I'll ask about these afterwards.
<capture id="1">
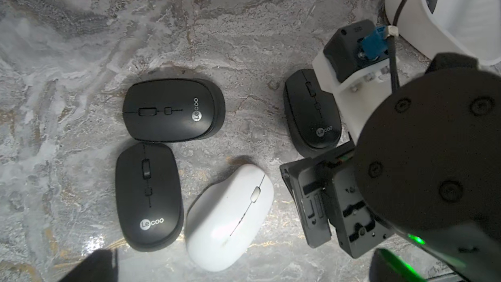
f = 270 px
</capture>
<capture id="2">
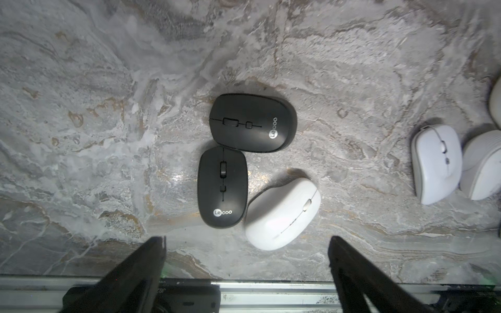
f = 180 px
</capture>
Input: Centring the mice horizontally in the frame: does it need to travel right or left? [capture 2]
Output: left
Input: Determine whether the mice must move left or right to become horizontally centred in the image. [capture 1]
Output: right
